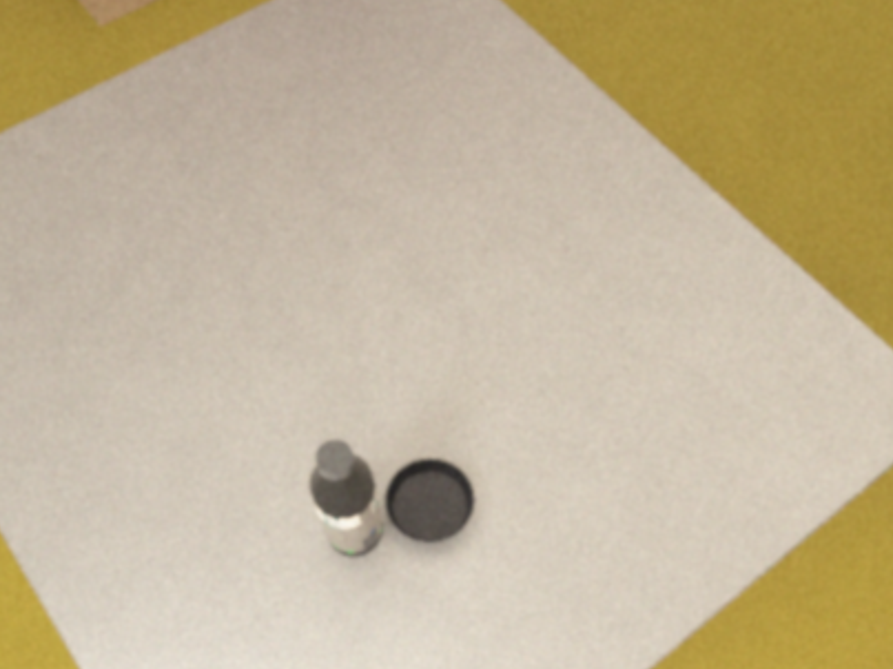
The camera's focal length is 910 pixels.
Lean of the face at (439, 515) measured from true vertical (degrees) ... 90
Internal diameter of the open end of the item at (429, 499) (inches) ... 3
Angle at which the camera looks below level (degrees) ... 58
